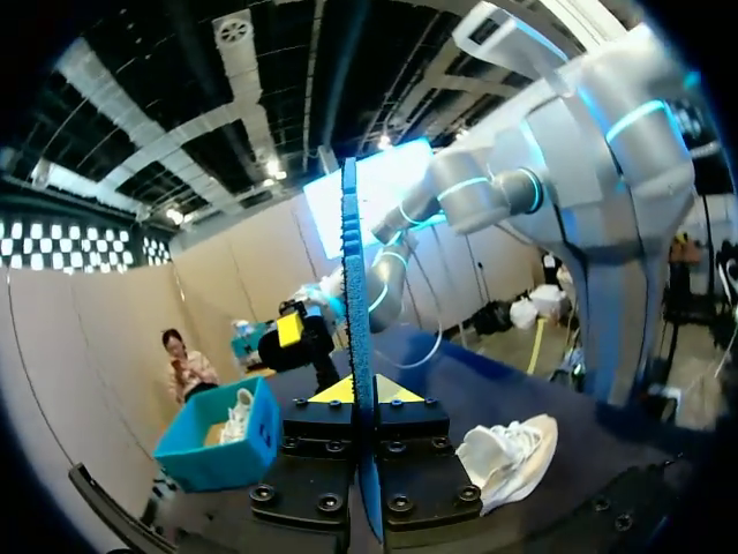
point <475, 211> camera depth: 0.4 m.
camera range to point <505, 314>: 2.2 m.
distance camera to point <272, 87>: 2.8 m.
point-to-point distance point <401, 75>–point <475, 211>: 4.7 m.
